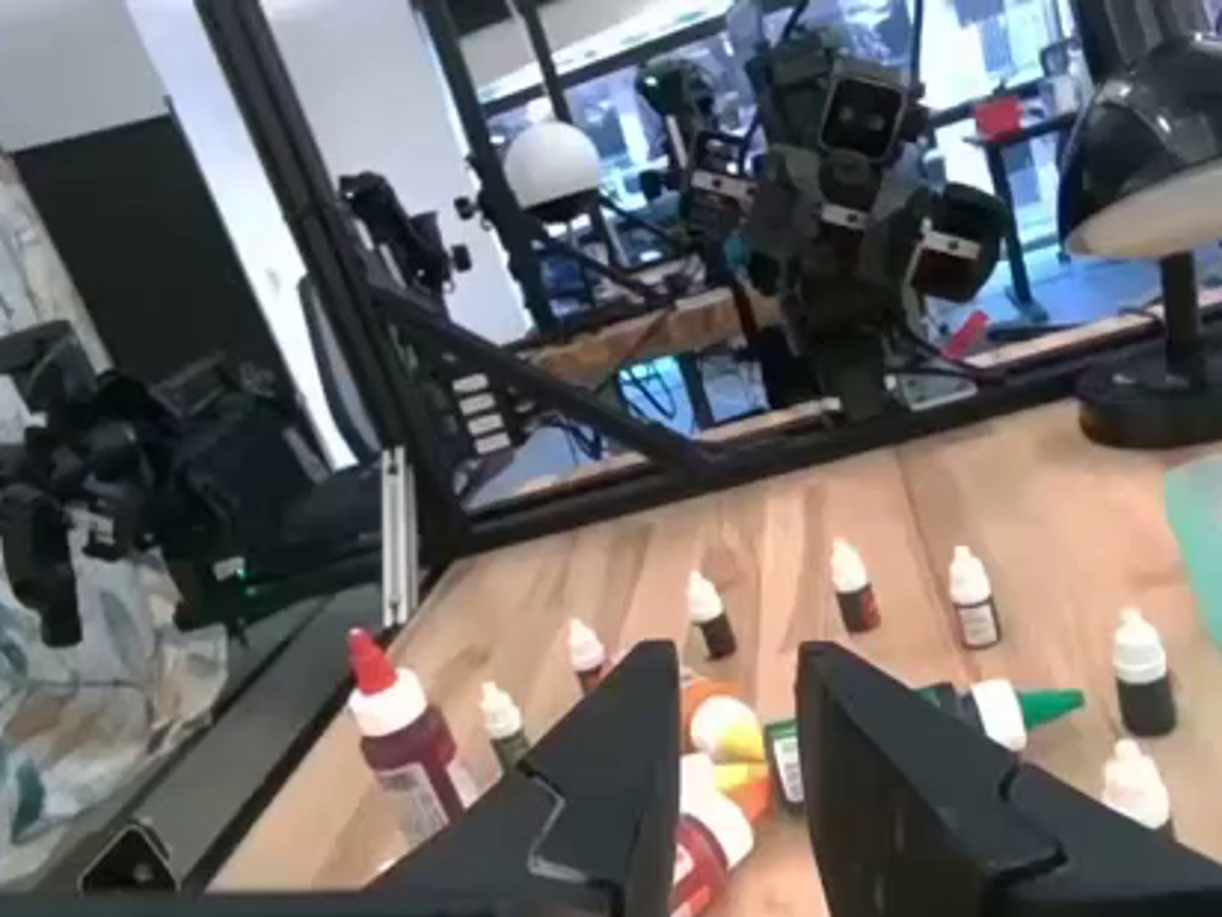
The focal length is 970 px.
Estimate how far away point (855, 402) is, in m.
0.741
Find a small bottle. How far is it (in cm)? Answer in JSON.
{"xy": [1146, 687], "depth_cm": 35.1}
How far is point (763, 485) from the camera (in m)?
0.754
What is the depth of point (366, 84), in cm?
288.3
